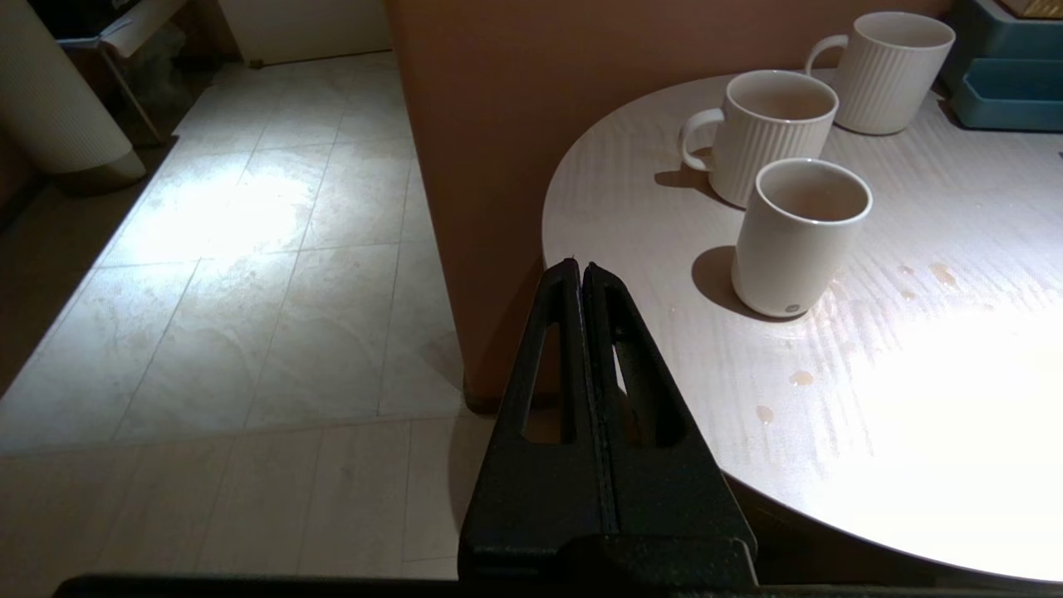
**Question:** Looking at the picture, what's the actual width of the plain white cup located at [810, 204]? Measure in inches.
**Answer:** 2.8 in

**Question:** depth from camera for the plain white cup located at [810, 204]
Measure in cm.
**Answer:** 39.8 cm

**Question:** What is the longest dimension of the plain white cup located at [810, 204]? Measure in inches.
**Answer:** 4.6 in

